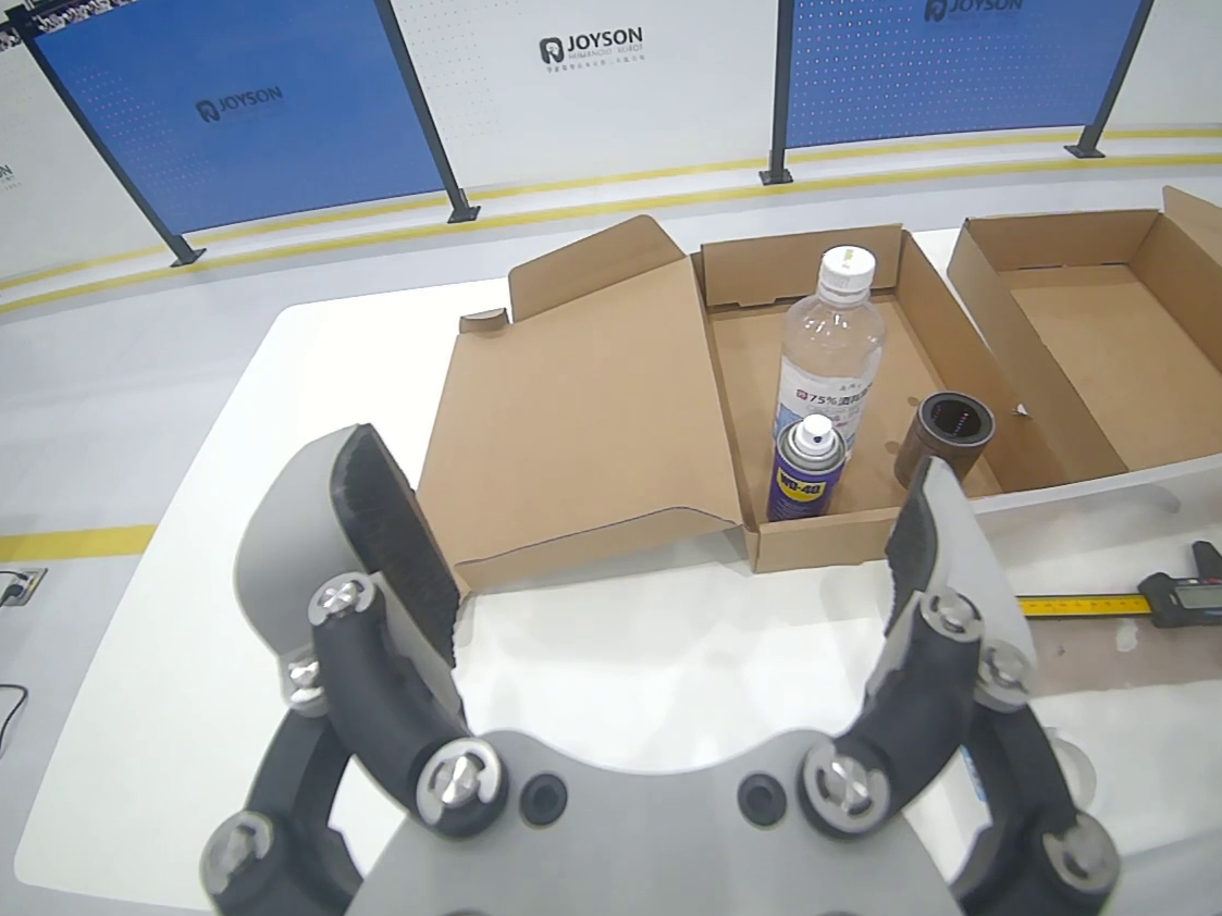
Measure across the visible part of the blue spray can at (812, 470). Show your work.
True span ≈ 4.2 cm
Opposite edges: (772, 465), (842, 474)
Span in pixels = √((842 − 772)² + (474 − 465)²) = 71 px
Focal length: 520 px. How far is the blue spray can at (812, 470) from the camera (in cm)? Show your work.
Depth = focal length × true span / span in pixels = 520 × 4.2 / 71 = 30.8 cm
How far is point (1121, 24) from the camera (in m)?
1.94
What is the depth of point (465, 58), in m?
2.02
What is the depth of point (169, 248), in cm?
259.8
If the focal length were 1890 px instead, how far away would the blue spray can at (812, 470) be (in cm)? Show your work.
Depth = focal length × true span / span in pixels = 1890 × 4.2 / 71 = 111.8 cm
